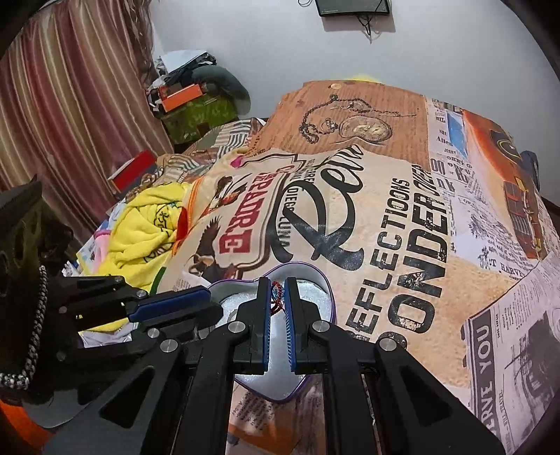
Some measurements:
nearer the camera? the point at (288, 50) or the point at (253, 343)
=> The point at (253, 343)
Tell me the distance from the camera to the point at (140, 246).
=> About 15.3 inches
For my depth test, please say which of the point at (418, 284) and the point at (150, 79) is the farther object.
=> The point at (150, 79)
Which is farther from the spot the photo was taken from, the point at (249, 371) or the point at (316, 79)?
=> The point at (316, 79)
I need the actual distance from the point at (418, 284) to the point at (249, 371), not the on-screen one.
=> About 5.9 inches
